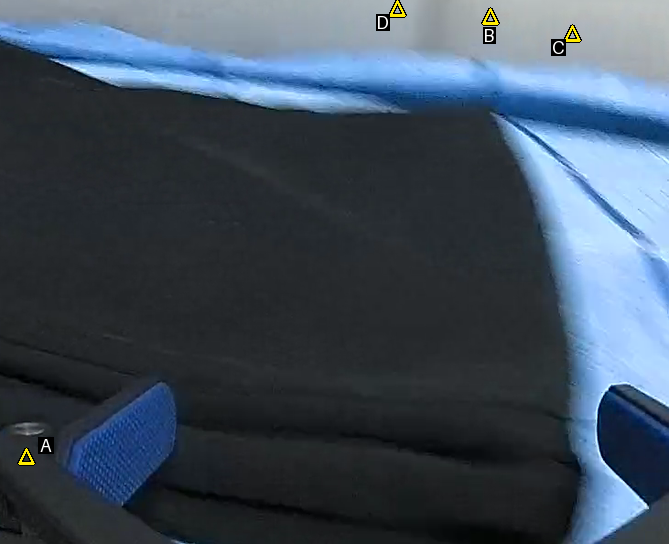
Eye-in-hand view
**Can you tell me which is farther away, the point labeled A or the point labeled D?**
the point labeled D

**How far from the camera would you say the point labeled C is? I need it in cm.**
63 centimetres

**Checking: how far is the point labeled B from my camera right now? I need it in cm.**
63 centimetres

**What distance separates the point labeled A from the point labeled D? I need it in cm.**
61 centimetres

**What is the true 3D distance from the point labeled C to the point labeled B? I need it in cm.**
8 centimetres

